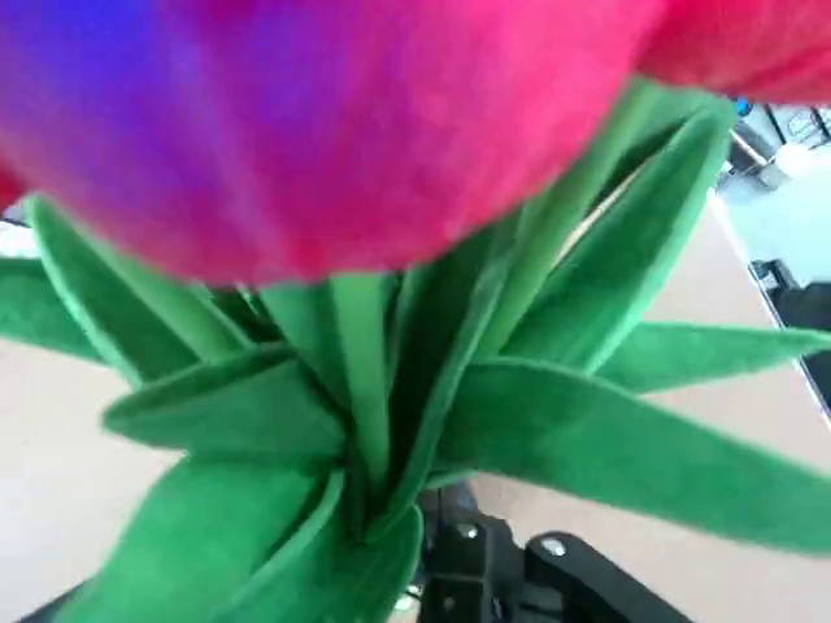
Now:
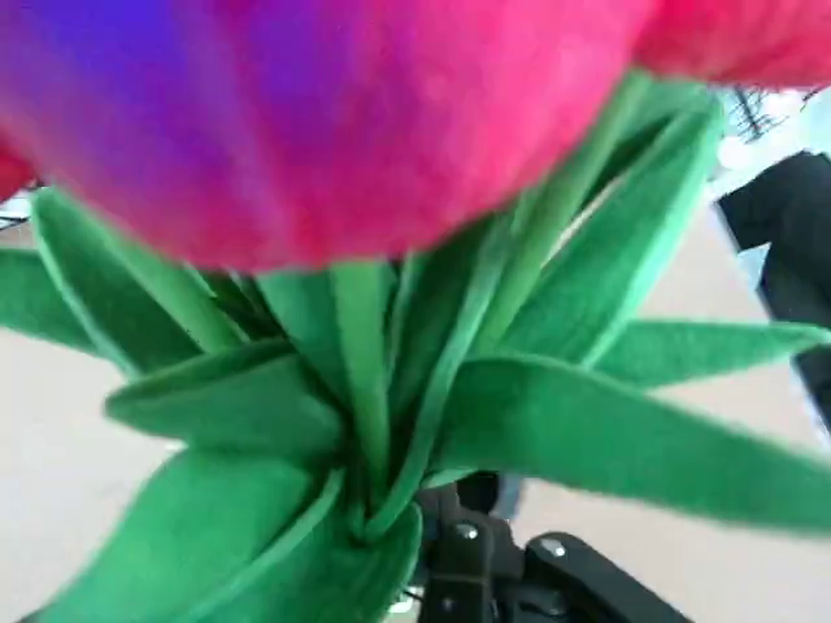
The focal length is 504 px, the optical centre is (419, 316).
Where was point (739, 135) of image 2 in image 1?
[801, 141]
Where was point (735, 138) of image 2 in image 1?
[797, 144]
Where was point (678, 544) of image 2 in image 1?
[682, 599]
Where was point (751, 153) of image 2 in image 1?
[811, 159]
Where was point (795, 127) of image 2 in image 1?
out of view
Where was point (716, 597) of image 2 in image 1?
out of view
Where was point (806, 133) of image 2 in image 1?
out of view
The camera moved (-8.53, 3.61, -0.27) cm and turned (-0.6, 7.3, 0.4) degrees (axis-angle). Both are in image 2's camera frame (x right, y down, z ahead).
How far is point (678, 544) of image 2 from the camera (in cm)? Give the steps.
In image 1: (682, 599)
Lens distortion: small
Without the rotation = (682, 599) rotated by (0.6, -7.3, -0.4) degrees = (606, 575)
Disparity in x = 606 − 678 = -72 px
Pixels from centre = 606 − 419 = 187 px
Depth = (focal length × move right − pixels from centre × move ahead) / disparity = (504 × (-8.53) − 187 × (-0.27)) / (-72) = (-4299.12 − (-50.49)) / (-72) = -4248.63 / (-72) = 59.0 cm
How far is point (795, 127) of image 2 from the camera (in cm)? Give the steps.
In image 1: out of view, so can't triangulate
Depth ≈ 147.1 cm
